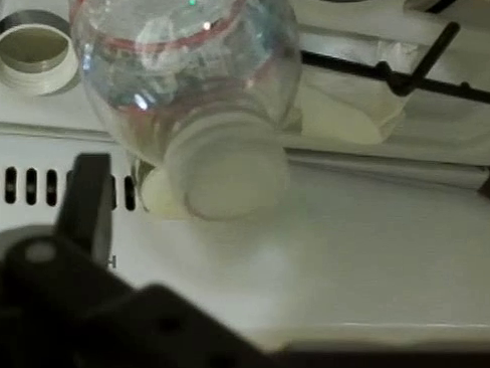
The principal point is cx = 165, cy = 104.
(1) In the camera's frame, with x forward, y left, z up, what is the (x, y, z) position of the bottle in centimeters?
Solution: (18.5, -0.5, 1.7)
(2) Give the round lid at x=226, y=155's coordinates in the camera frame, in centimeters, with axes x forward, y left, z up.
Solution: (17.1, -1.4, -1.2)
